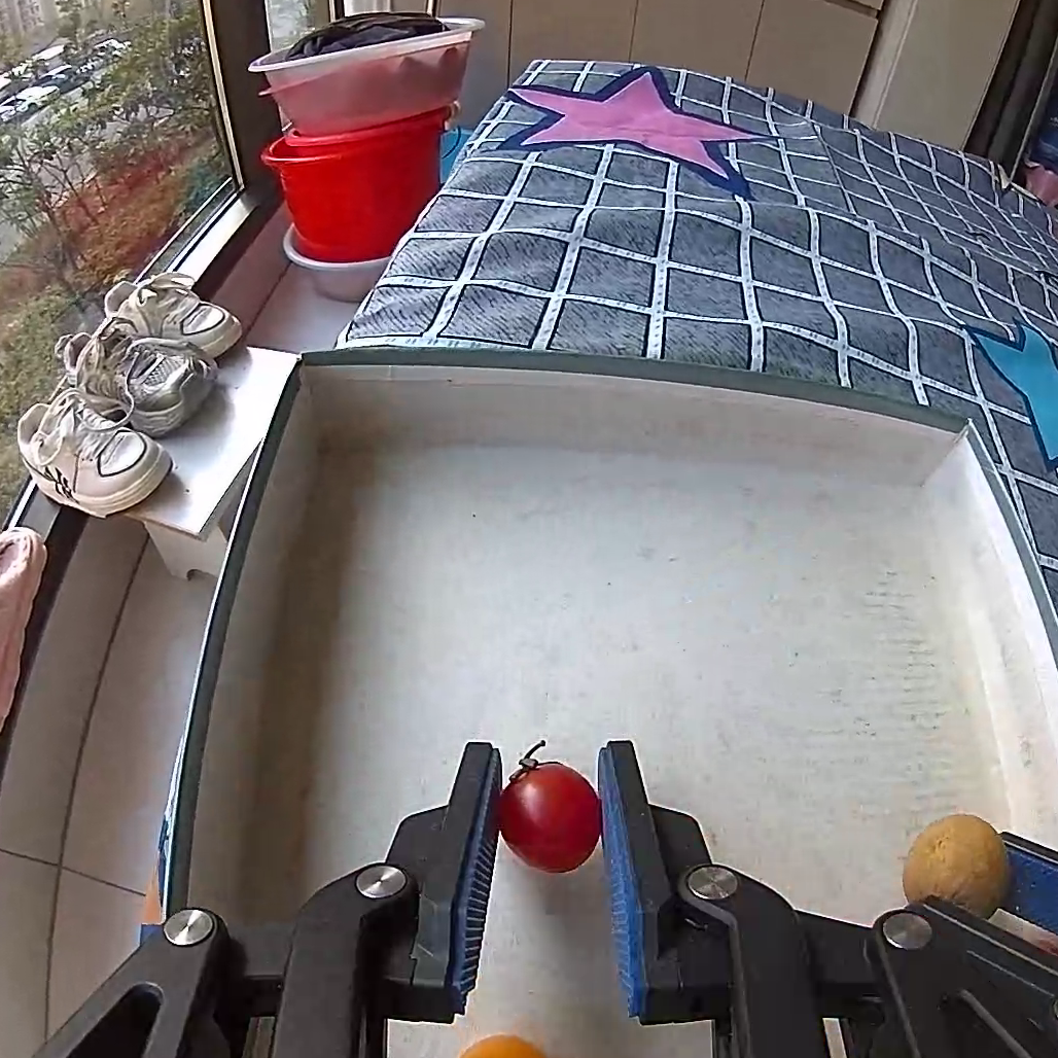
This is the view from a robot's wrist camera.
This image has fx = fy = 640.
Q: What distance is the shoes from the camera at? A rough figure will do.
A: 579mm
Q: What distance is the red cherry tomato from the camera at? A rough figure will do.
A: 110mm
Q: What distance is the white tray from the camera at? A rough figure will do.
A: 176mm
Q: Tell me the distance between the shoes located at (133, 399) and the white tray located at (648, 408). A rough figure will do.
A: 665mm
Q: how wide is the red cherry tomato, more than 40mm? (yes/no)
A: no
